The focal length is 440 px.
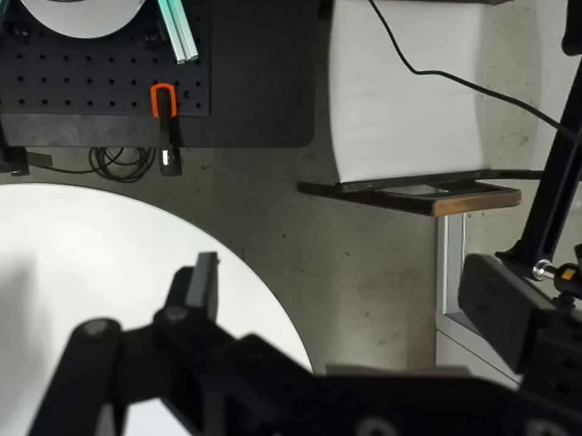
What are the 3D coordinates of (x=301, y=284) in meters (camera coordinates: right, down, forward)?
(0.030, 0.210, 1.413)

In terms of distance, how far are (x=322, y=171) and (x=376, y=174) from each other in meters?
0.372

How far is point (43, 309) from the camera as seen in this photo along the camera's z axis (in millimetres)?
641

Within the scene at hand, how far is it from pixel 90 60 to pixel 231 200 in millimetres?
858

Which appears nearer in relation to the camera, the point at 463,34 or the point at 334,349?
the point at 463,34

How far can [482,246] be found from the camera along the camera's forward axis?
5.055 ft

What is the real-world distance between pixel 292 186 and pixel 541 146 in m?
0.800

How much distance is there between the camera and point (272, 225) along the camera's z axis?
1378 millimetres

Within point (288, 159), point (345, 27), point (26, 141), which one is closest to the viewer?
point (26, 141)

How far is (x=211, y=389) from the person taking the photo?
0.096 metres

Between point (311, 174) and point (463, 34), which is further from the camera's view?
point (311, 174)

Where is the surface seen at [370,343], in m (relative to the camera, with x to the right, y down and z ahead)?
(0.257, 0.409, 1.477)

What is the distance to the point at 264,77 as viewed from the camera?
0.548 meters

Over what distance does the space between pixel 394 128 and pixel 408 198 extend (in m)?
0.202

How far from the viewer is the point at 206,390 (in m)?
0.098

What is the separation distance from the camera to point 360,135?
1.020 m

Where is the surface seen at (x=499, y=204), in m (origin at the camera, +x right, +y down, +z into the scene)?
(0.409, -0.027, 0.913)

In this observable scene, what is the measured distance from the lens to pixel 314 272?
1.419m

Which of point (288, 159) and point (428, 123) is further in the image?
point (288, 159)

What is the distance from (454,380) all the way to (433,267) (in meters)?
1.475

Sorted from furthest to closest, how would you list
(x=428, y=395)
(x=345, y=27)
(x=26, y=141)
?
1. (x=345, y=27)
2. (x=26, y=141)
3. (x=428, y=395)

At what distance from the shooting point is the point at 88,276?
648mm

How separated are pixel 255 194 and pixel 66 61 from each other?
0.887 metres
